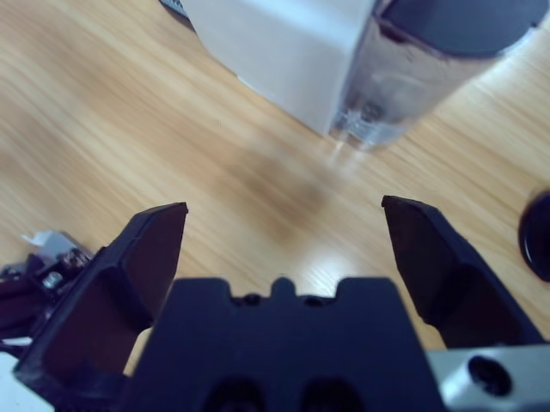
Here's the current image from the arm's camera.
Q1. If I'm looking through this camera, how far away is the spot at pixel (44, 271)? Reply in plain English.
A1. The depth of the spot at pixel (44, 271) is 0.264m.

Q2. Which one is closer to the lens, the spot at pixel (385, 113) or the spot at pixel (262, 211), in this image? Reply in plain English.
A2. In this photo, of the spot at pixel (385, 113) and the spot at pixel (262, 211), the one closer to the camera is the spot at pixel (385, 113).

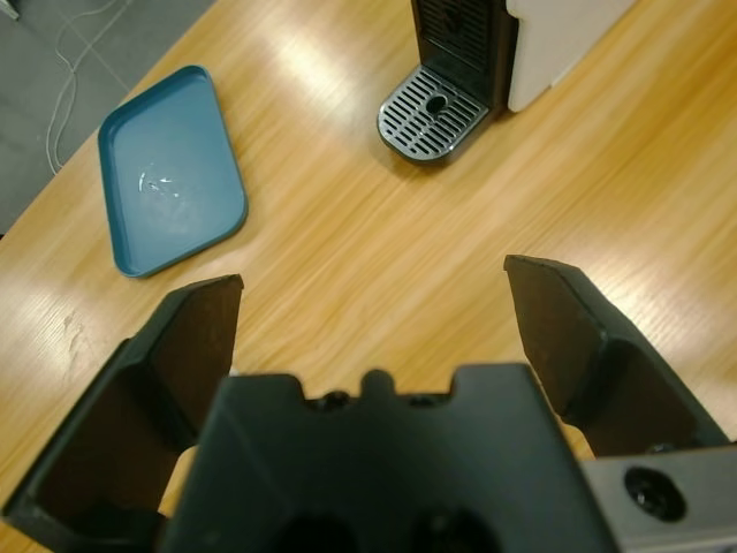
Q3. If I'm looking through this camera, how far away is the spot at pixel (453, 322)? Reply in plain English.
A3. The depth of the spot at pixel (453, 322) is 0.288m.

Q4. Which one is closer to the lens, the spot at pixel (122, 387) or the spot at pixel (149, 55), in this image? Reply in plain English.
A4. In this photo, of the spot at pixel (122, 387) and the spot at pixel (149, 55), the one closer to the camera is the spot at pixel (122, 387).

